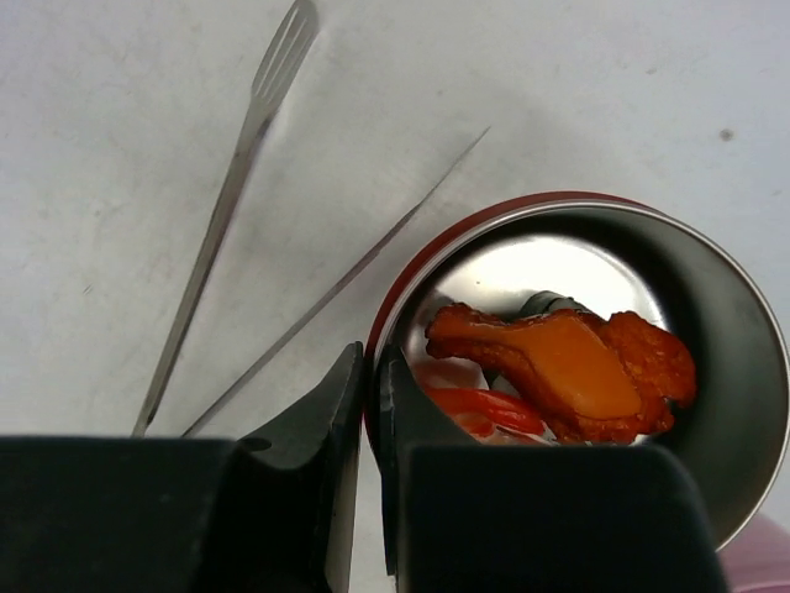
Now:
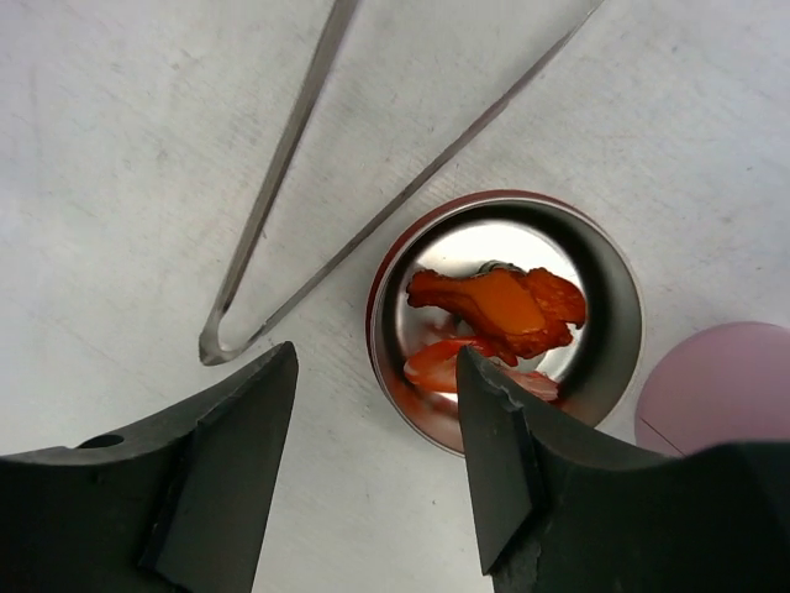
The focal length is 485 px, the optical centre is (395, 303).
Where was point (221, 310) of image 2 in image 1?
[146, 421]
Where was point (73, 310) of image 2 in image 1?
[10, 425]
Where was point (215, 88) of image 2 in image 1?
[133, 231]
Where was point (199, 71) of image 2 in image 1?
[118, 217]
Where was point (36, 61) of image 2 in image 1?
out of view
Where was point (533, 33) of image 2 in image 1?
[404, 183]
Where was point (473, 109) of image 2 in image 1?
[357, 246]
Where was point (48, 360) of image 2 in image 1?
out of view
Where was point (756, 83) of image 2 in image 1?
hidden
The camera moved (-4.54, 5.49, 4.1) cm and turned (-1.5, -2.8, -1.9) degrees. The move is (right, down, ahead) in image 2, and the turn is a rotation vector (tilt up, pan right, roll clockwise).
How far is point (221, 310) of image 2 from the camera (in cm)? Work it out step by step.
Match in image 1: (146, 421)
Lens distortion: small
Without the rotation = (146, 421) rotated by (1.5, 2.8, 1.9) degrees = (173, 397)
Parallax in y = 397 - 310 = 87 px
Pixels from centre = 397 - 303 = 94 px
Depth = (focal length * move down - pixels from centre * move ahead) / parallax = (485 * 5.49 - 94 * 4.1) / 87 = (2662.65 - 385.4) / 87 = 2277.25 / 87 = 26.2 cm
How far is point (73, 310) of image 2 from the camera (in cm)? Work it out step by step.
Match in image 1: (10, 425)
Lens distortion: small
Without the rotation = (10, 425) rotated by (1.5, 2.8, 1.9) degrees = (46, 396)
Parallax in y = 396 - 310 = 86 px
Pixels from centre = 396 - 303 = 93 px
Depth = (focal length * move down - pixels from centre * move ahead) / parallax = (485 * 5.49 - 93 * 4.1) / 86 = (2662.65 - 381.3) / 86 = 2281.35 / 86 = 26.5 cm
